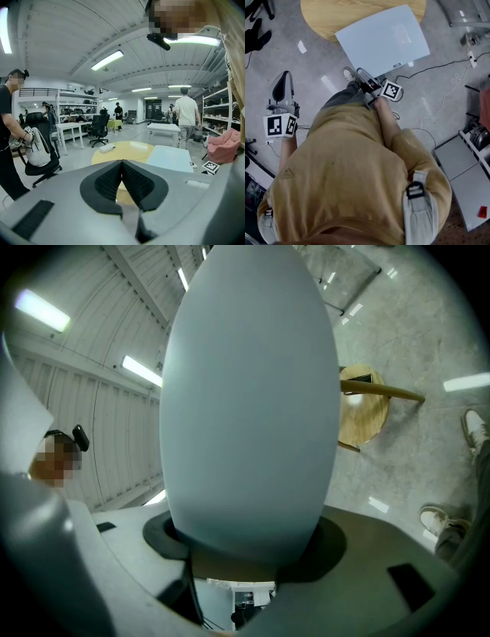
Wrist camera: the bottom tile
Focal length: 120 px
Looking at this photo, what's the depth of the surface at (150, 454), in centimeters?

Maybe 233.1 centimeters.

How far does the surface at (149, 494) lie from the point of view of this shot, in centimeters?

I'd estimate 221.2 centimeters.

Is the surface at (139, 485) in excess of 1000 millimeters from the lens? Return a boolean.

true

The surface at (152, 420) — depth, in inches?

92.7 inches from the camera.

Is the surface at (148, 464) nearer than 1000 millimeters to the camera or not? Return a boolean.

false

